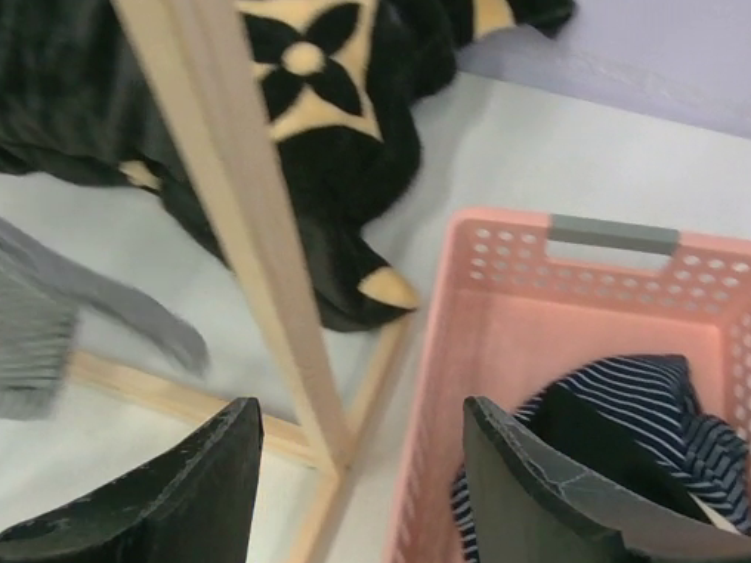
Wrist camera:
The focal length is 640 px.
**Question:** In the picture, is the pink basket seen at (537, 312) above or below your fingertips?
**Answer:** above

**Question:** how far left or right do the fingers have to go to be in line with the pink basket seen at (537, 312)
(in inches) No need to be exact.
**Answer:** 5 inches to the right

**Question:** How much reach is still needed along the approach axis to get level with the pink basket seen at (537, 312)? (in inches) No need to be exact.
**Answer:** 9 inches

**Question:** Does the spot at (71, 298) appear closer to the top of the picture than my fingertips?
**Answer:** yes

